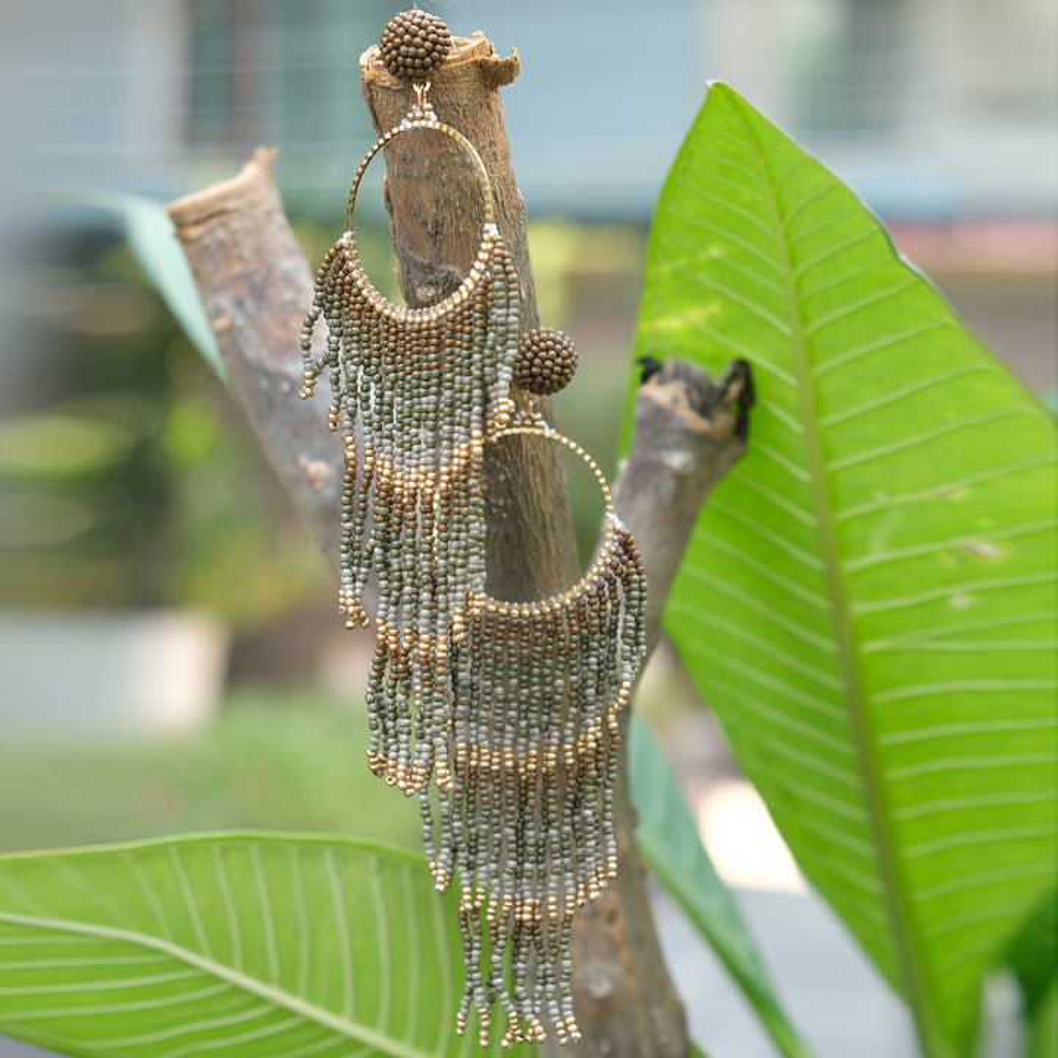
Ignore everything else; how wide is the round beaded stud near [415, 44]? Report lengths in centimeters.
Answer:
roughly 1.0 cm
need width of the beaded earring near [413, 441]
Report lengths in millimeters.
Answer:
roughly 30 mm
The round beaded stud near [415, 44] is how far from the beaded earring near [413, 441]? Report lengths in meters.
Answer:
roughly 0.056 m
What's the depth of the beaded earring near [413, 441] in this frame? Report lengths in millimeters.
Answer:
roughly 268 mm
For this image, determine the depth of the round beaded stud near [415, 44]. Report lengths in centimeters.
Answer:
roughly 26.1 cm
